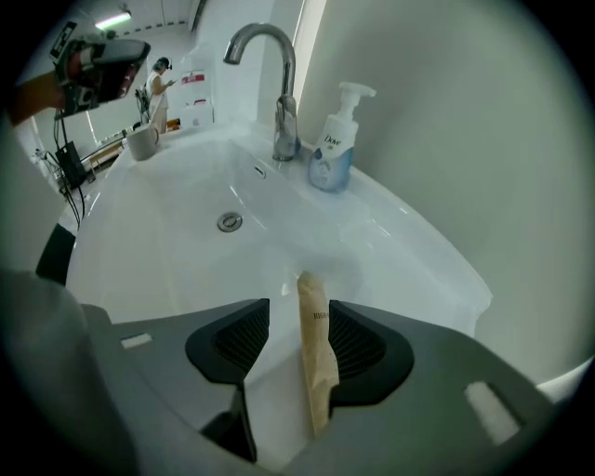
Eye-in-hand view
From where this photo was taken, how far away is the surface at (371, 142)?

The surface at (371, 142) sits about 12.2in away.

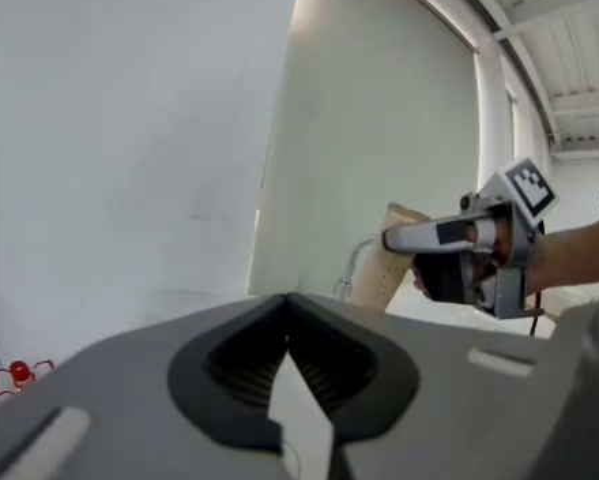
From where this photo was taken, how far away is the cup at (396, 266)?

The cup at (396, 266) sits about 8.1in away.

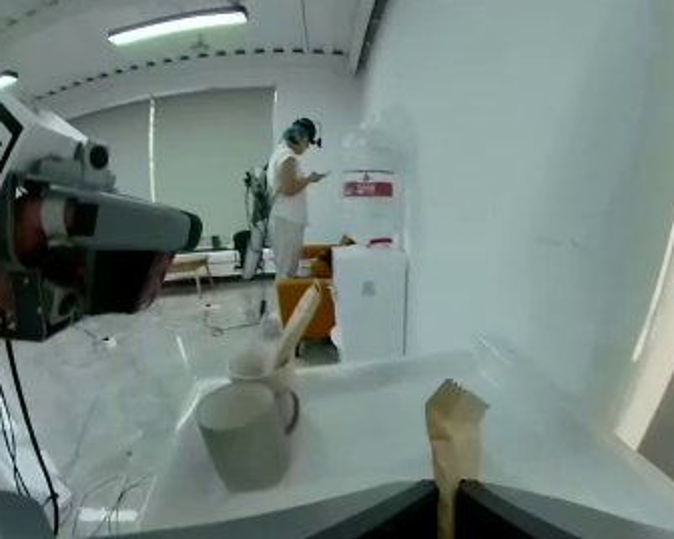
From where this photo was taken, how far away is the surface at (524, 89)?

The surface at (524, 89) sits about 16.5in away.

